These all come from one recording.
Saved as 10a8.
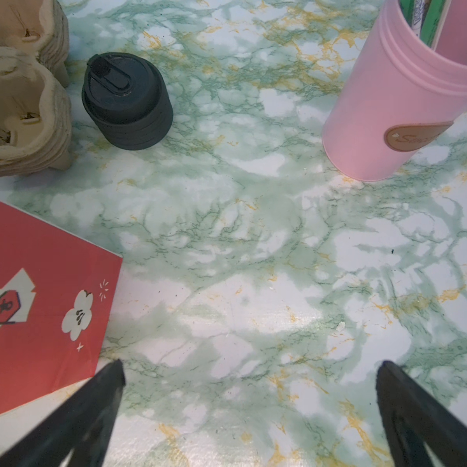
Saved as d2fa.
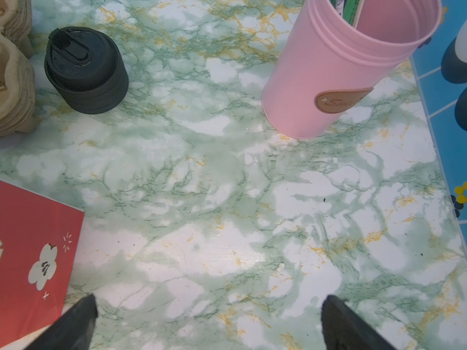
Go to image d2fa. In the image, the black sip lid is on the left.
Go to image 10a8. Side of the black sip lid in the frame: left.
